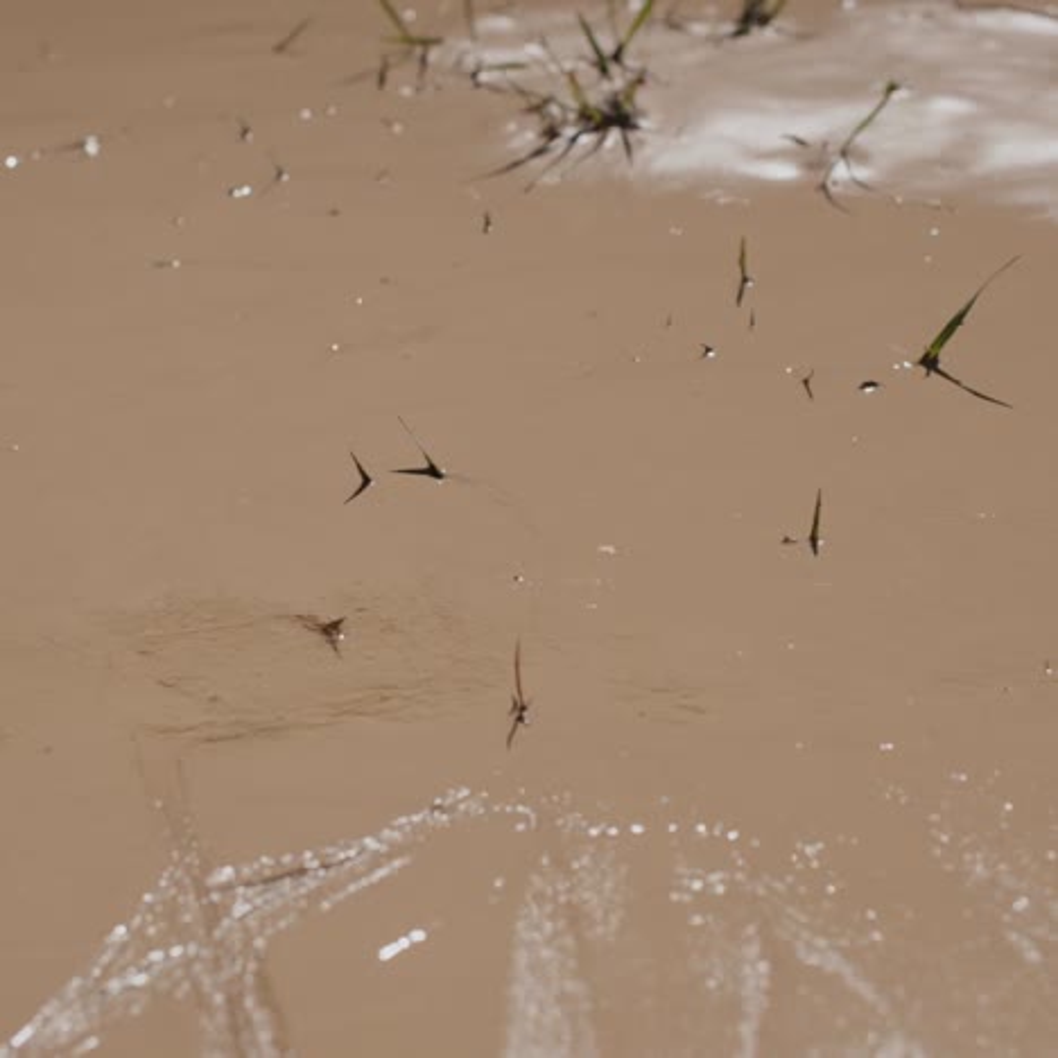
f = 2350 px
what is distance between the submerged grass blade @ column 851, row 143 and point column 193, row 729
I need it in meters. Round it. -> 0.7 m
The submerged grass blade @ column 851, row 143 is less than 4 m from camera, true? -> Yes
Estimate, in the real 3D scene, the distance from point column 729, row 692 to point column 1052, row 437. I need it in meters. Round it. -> 0.3 m
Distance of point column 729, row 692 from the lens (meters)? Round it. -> 1.4 m
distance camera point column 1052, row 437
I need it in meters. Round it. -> 1.5 m
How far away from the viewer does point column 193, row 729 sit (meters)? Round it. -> 1.4 m
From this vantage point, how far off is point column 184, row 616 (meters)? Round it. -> 1.4 m
